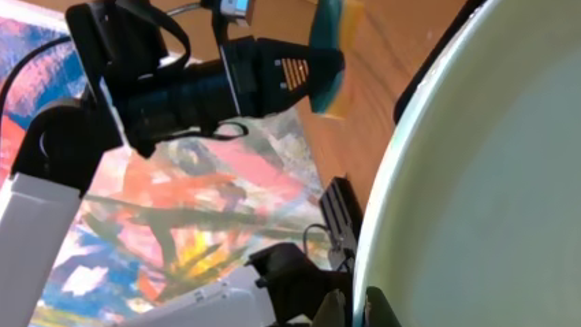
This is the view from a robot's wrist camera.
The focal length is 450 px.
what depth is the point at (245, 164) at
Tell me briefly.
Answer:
46.5 inches.
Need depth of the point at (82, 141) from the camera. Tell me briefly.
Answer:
It's 15.0 inches away.
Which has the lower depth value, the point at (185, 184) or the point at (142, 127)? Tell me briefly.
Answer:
Should be the point at (142, 127).
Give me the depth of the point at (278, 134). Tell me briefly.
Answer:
The depth is 44.7 inches.
